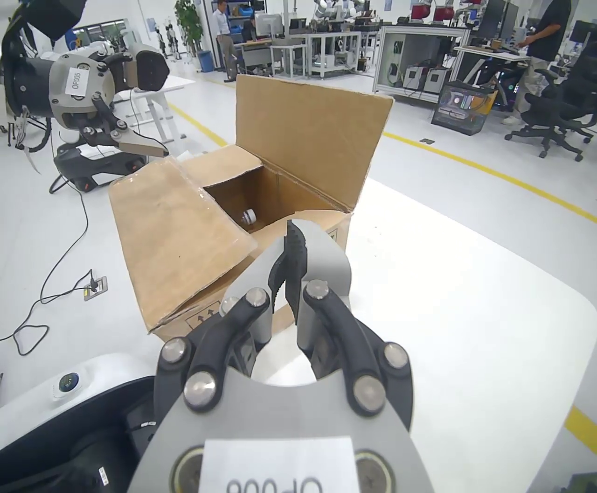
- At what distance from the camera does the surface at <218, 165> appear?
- Approximately 38.3 cm.
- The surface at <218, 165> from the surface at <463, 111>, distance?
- approx 297.3 cm
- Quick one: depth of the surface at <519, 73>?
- I'd say 226.9 cm.
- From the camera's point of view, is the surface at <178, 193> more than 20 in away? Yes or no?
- no
